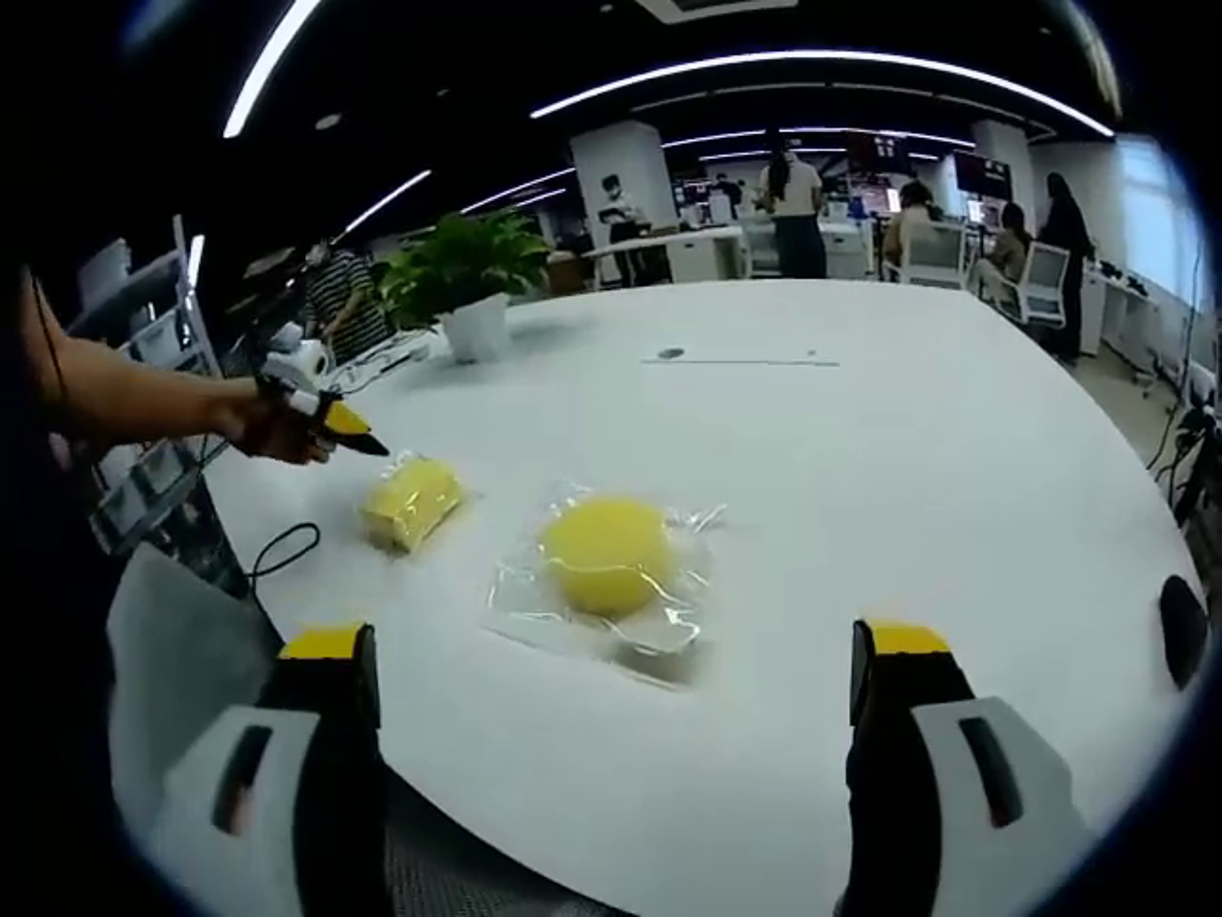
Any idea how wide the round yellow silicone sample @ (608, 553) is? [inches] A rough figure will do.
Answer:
I'd say 3 inches.
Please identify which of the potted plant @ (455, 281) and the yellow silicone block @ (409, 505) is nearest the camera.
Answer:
The yellow silicone block, it seems.
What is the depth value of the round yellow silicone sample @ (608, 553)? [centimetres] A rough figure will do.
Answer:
Roughly 24 centimetres from the viewpoint.
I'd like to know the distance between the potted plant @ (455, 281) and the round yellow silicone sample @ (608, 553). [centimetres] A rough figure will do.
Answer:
Straight line: 69 centimetres.
